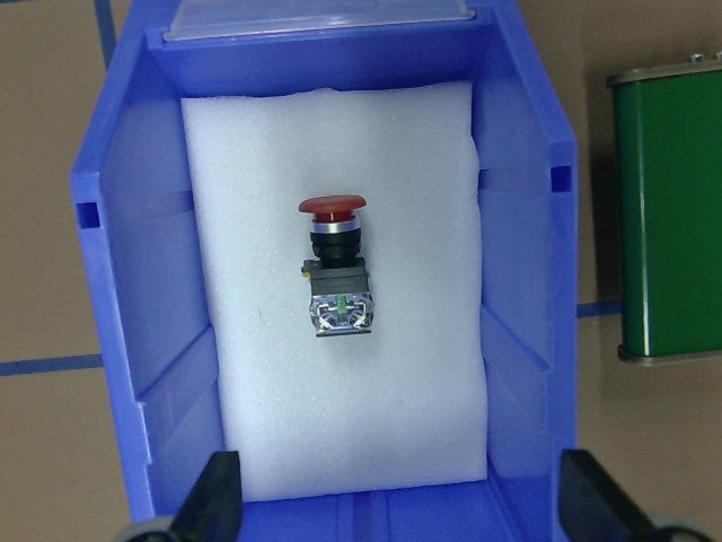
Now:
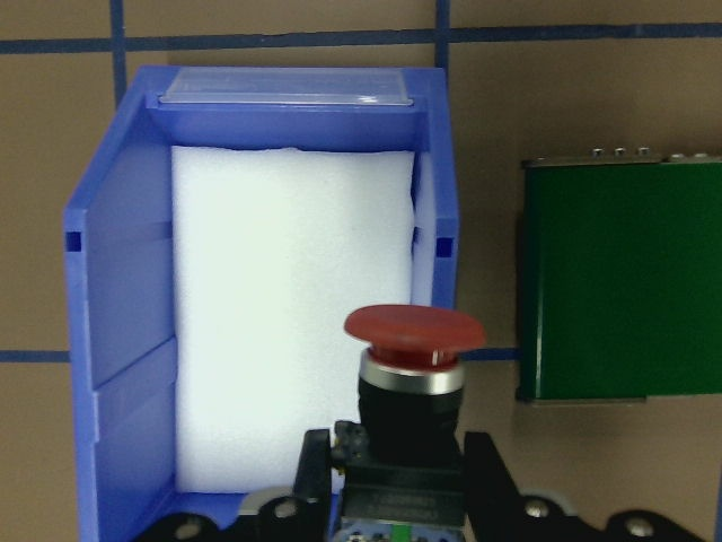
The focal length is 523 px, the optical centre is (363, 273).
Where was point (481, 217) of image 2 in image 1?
hidden
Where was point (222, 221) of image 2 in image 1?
[252, 186]
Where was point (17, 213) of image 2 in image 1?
[4, 202]
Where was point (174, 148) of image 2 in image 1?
[184, 101]
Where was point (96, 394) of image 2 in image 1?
[141, 405]
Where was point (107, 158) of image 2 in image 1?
[113, 112]
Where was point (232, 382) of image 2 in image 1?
[282, 372]
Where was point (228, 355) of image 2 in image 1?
[274, 342]
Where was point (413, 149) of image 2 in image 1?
[470, 78]
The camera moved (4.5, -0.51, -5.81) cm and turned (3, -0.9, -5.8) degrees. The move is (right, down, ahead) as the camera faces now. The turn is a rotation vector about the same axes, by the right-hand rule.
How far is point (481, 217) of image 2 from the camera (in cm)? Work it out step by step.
Match in image 1: hidden, so can't triangulate
Depth ~ 39.9 cm
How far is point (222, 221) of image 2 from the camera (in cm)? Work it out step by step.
Match in image 1: (252, 186)
Lens distortion: small
Corrected for the turn = (252, 186) rotated by (-3, 0.9, 5.8) degrees = (269, 204)
Parallax in x = 269 - 222 = 47 px
Pixels from centre = 269 - 363 = -94 px
Depth = (focal length * move right - pixels from centre * move ahead) / parallax = (523 * 4.5 - (-94) * (-5.81)) / 47 = (2353.5 - 546.14) / 47 = 1807.36 / 47 = 38.5 cm
